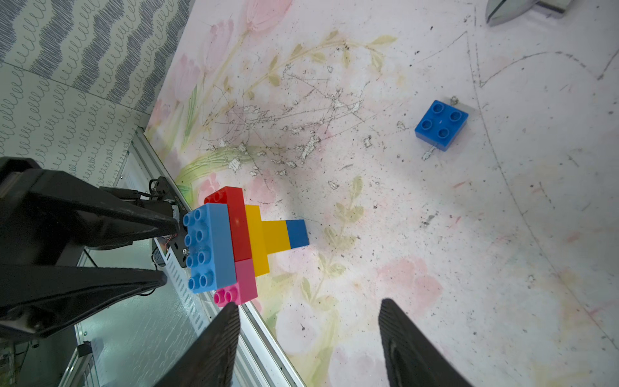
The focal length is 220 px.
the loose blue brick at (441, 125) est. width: 3.3 centimetres
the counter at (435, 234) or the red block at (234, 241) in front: the red block
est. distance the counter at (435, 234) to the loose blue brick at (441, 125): 9.6 centimetres
